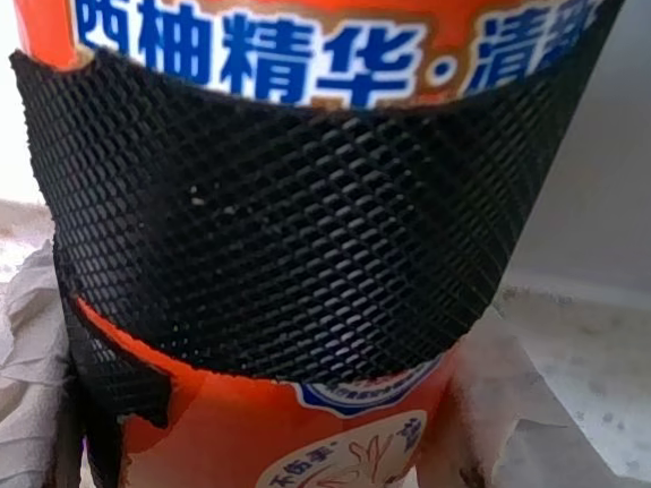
**Question:** Has the spot at column 474, row 403 got more than 5.2 cm of space between it and the camera?
**Answer:** Yes

**Question:** I want to know how far the spot at column 155, row 416 is from the camera. Answer in centimetres. Roughly is fine.
**Answer:** Around 9 cm

**Question:** From this vantage point, how far off is the spot at column 462, row 404? Answer in centimetres. Roughly is fine.
**Answer:** Around 11 cm

**Question:** Estimate how far from the lens the spot at column 394, row 384 is. Answer in centimetres. Roughly is fine.
**Answer:** Around 9 cm

